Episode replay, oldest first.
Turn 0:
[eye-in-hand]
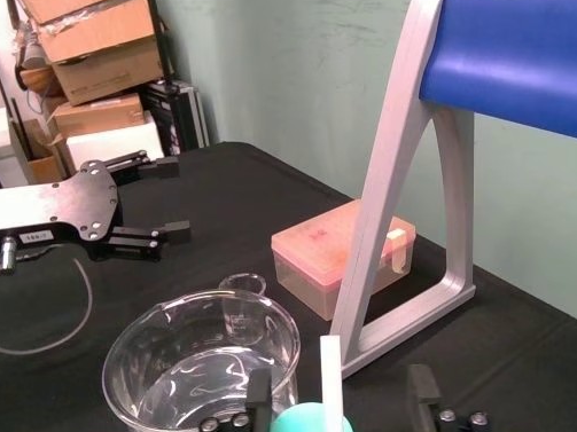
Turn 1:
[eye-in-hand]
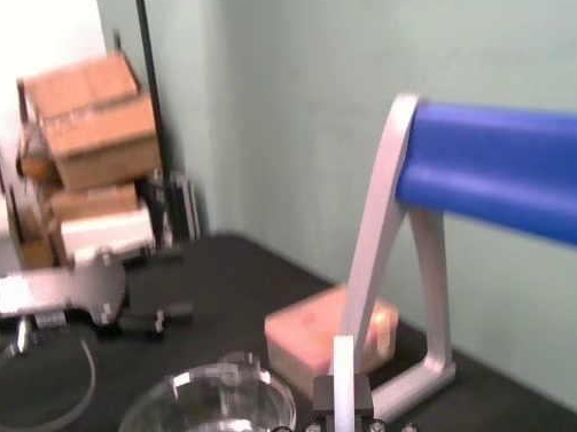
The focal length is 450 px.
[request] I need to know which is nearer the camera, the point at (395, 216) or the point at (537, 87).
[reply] The point at (395, 216)
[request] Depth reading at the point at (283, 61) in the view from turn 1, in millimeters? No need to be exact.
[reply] Roughly 1093 millimeters
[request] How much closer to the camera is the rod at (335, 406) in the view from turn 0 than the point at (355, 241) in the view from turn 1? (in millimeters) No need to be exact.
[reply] 862 millimeters
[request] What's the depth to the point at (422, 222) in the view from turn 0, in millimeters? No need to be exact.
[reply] Roughly 899 millimeters
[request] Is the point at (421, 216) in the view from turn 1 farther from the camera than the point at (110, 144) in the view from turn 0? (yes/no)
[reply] No
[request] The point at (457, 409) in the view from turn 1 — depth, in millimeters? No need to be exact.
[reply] Roughly 394 millimeters
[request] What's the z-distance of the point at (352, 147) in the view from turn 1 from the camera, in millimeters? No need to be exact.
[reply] Roughly 958 millimeters
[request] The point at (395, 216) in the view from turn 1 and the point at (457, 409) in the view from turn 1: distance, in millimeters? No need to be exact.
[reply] Roughly 203 millimeters
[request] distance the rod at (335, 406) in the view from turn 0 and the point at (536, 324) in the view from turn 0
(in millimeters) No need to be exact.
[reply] Roughly 289 millimeters
